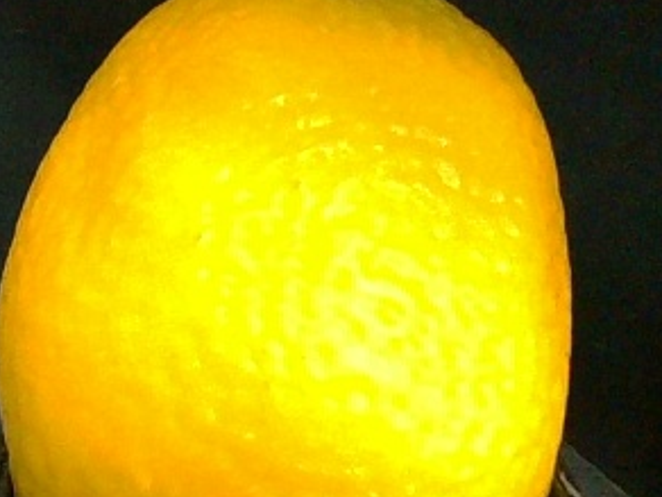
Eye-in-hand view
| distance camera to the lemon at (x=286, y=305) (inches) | 2.9 |
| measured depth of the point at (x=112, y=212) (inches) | 3.0 |
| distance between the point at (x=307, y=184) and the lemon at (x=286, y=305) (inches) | 0.4 |
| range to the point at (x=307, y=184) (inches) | 3.0 |
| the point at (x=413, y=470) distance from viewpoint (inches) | 3.0 |
